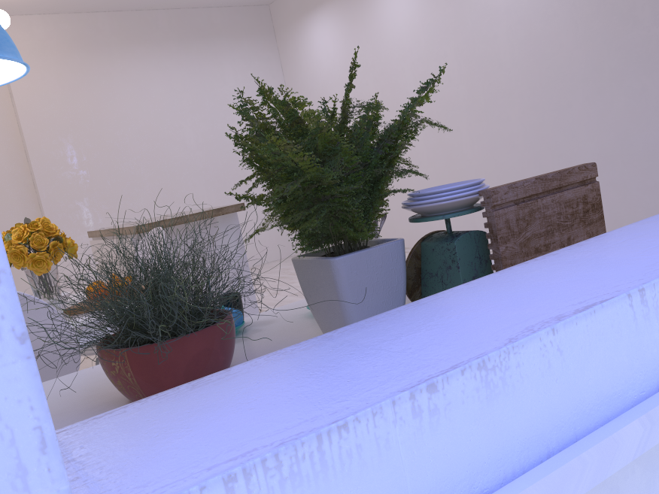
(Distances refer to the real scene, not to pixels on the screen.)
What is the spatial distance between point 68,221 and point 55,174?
1.57 ft

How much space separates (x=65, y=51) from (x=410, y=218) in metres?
6.42

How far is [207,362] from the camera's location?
111 centimetres

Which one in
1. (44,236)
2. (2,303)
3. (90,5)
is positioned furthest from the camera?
(90,5)

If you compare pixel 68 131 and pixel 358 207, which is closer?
pixel 358 207

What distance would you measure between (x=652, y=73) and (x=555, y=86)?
2.48 ft

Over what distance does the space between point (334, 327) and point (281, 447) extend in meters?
0.87

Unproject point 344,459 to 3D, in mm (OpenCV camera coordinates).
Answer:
(9, 119, 370)

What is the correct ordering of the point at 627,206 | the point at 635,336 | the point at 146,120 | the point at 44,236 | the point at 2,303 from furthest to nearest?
the point at 146,120 > the point at 627,206 > the point at 44,236 > the point at 635,336 > the point at 2,303

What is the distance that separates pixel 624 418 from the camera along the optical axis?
1.59 ft

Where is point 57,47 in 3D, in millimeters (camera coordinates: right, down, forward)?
(-2664, -1953, 6668)

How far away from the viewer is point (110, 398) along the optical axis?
1198 millimetres

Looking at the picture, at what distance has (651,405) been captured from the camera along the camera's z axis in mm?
498

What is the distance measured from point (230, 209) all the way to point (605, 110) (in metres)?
2.65

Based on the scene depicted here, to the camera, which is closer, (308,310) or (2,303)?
(2,303)

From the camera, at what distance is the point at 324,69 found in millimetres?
7243

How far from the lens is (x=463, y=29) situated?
546cm

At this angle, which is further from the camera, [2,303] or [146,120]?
[146,120]

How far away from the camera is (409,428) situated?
1.29 feet

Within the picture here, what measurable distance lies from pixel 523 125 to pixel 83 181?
170 inches

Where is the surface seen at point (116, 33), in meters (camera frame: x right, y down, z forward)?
(-2.19, -2.19, 6.97)

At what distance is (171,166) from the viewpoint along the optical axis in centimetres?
726

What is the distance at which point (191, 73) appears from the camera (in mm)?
7386
